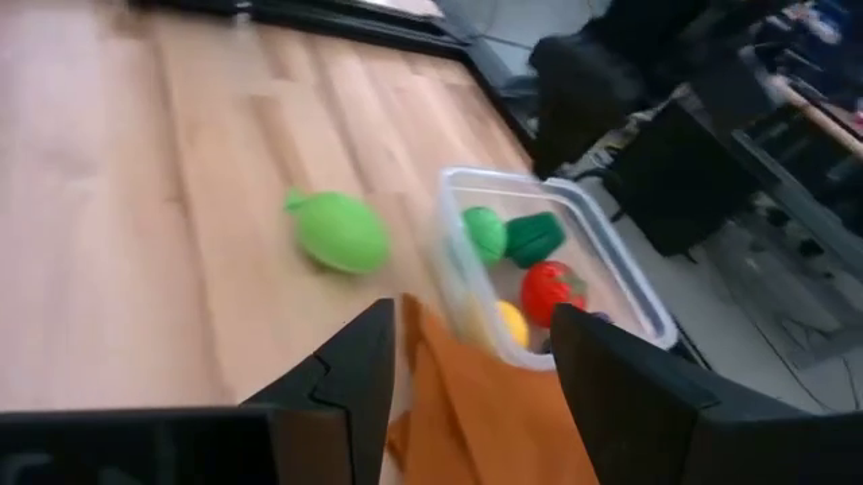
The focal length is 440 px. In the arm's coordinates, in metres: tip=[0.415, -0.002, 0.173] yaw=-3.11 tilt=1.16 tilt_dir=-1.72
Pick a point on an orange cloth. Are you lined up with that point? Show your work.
Orange cloth: pixel (487, 431)
Where the gripper would land if lowered straight down: below the picture
Error right in the picture ~ 0.075 m
Error up in the picture ~ 0.030 m
Picture right, in the arm's axes = (cos(yaw), sin(yaw)) = (cos(-3.11), sin(-3.11)) = (-1.000, -0.032)
Picture up, in the arm's axes = (-sin(yaw), cos(yaw)) = (0.032, -1.000)
Move = error right * picture right + error up * picture up = 0.075 * (-1.000, -0.032) + 0.030 * (0.032, -1.000) = (-0.074, -0.032) m
Target = tip + move = (0.415, -0.002) + (-0.074, -0.032) = (0.341, -0.034) m
Length of the move = sqrt((-0.074)**2 + (-0.032)**2) = 0.081 m
Lined up (within 0.02 m)? 0.081 >= 0.02, so no
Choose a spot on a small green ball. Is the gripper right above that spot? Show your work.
Small green ball: pixel (483, 224)
Where the gripper would land if lowered straight down: below the picture
Error right in the picture ~ 0.085 m
Error up in the picture ~ 0.192 m
Picture right, in the arm's axes = (cos(yaw), sin(yaw)) = (cos(-3.11), sin(-3.11)) = (-1.000, -0.032)
Picture up, in the arm's axes = (-sin(yaw), cos(yaw)) = (0.032, -1.000)
Move = error right * picture right + error up * picture up = 0.085 * (-1.000, -0.032) + 0.192 * (0.032, -1.000) = (-0.079, -0.195) m
Target = tip + move = (0.415, -0.002) + (-0.079, -0.195) = (0.336, -0.197) m
Length of the move = sqrt((-0.079)**2 + (-0.195)**2) = 0.210 m
Lined up (within 0.02 m)? 0.210 >= 0.02, so no
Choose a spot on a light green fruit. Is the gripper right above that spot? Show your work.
Light green fruit: pixel (340, 229)
Where the gripper would land if lowered straight down: below the picture
Error right in the picture ~ -0.022 m
Error up in the picture ~ 0.156 m
Picture right, in the arm's axes = (cos(yaw), sin(yaw)) = (cos(-3.11), sin(-3.11)) = (-1.000, -0.032)
Picture up, in the arm's axes = (-sin(yaw), cos(yaw)) = (0.032, -1.000)
Move = error right * picture right + error up * picture up = -0.022 * (-1.000, -0.032) + 0.156 * (0.032, -1.000) = (0.027, -0.155) m
Target = tip + move = (0.415, -0.002) + (0.027, -0.155) = (0.442, -0.157) m
Length of the move = sqrt(0.027**2 + (-0.155)**2) = 0.157 m
Lined up (within 0.02 m)? 0.157 >= 0.02, so no
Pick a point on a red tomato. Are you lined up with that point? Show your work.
Red tomato: pixel (553, 287)
Where the gripper would land if lowered straight down: below the picture
Error right in the picture ~ 0.145 m
Error up in the picture ~ 0.150 m
Picture right, in the arm's axes = (cos(yaw), sin(yaw)) = (cos(-3.11), sin(-3.11)) = (-1.000, -0.032)
Picture up, in the arm's axes = (-sin(yaw), cos(yaw)) = (0.032, -1.000)
Move = error right * picture right + error up * picture up = 0.145 * (-1.000, -0.032) + 0.150 * (0.032, -1.000) = (-0.140, -0.155) m
Target = tip + move = (0.415, -0.002) + (-0.140, -0.155) = (0.275, -0.157) m
Length of the move = sqrt((-0.140)**2 + (-0.155)**2) = 0.209 m
Lined up (within 0.02 m)? 0.209 >= 0.02, so no
